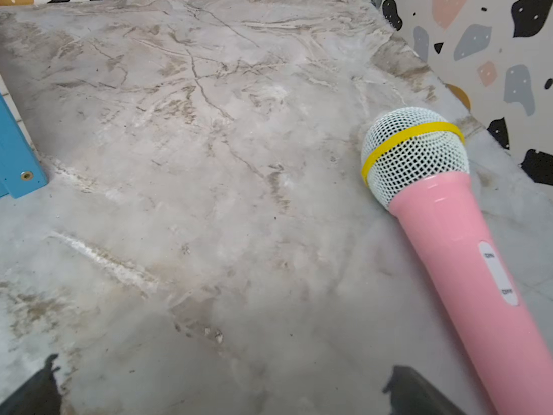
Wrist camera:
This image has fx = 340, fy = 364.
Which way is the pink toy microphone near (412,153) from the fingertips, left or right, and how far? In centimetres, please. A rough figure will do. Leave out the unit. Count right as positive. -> 9
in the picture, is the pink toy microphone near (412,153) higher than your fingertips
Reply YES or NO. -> YES.
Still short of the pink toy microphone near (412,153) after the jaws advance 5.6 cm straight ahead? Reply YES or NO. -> YES.
